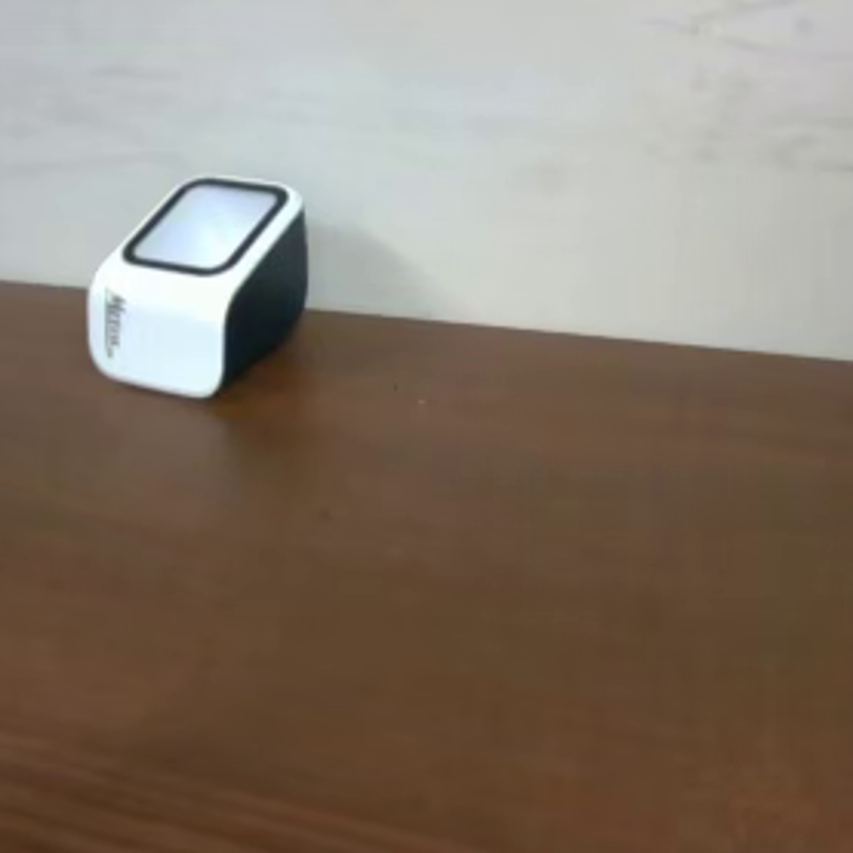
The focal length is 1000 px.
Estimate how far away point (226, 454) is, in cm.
49.7
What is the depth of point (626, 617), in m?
0.39
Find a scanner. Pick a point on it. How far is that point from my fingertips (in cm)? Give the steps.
Where the fingertips would meet: pixel (420, 794), depth ≈ 9.5 cm
Scanner: pixel (201, 291), depth ≈ 52.8 cm
Forward = object depth − fingertip depth = 52.8 − 9.5 = 43.3 cm
Right of the fingertips ≈ -11.6 cm
Down from the fingertips ≈ -10.7 cm
Total distance = √(forward² + right² + down²) = √(43.3² + (-11.6)² + (-10.7)²) = 46.1 cm
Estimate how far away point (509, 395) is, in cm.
55.3
